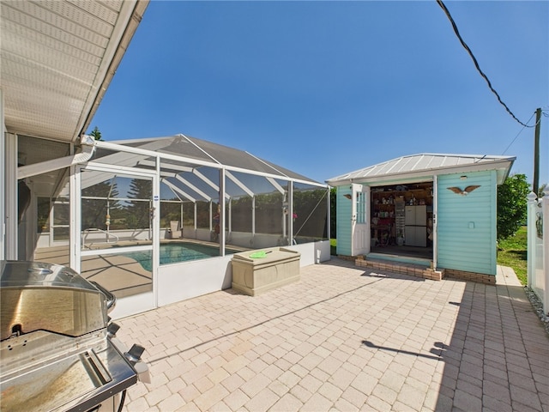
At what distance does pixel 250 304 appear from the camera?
406cm

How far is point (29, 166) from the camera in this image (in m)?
2.84

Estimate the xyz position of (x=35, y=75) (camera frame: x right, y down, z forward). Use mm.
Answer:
(-1882, -1030, 1739)

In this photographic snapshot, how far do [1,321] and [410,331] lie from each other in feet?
13.1

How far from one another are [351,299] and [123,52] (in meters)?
4.73

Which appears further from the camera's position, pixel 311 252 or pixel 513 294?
pixel 311 252

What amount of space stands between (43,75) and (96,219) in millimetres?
2248

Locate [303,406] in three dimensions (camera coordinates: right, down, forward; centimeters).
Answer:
(24, 169, 187)

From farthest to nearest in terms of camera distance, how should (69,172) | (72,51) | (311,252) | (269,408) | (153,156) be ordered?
(311,252) → (153,156) → (69,172) → (269,408) → (72,51)

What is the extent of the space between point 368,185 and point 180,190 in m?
6.32

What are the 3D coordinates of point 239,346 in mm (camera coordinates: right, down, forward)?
(-435, 1757, 2766)

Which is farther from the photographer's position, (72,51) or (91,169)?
(91,169)

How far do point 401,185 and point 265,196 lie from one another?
5865 mm

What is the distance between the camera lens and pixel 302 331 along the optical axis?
3.12 meters

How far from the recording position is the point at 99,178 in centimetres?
342

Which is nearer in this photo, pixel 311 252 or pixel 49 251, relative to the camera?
pixel 49 251

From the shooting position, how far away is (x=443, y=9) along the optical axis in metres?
2.16

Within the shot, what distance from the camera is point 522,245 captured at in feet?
34.0

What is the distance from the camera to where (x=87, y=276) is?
130 inches

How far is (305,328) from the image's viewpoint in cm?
321

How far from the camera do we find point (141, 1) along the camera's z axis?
1156mm

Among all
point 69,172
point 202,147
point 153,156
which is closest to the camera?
point 69,172

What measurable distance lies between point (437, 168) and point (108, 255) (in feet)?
24.8
